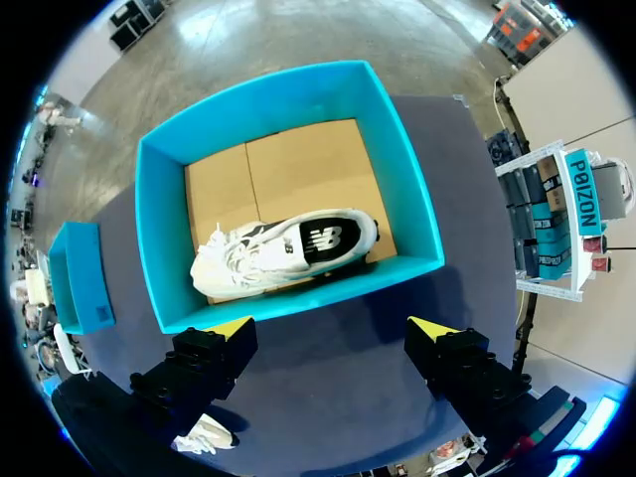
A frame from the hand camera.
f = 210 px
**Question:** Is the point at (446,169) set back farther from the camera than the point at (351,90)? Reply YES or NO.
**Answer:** YES

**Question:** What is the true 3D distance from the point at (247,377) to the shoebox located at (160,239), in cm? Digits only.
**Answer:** 30.5

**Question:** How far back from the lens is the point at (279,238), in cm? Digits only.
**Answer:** 24.1

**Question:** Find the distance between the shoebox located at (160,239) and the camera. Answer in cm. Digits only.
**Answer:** 23.9

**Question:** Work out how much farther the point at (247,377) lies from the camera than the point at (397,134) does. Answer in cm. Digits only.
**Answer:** 11.6

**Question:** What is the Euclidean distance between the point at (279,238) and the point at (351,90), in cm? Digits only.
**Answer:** 25.5

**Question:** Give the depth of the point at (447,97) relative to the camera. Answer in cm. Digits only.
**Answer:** 36.5

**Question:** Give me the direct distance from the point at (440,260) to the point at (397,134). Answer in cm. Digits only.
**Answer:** 15.8

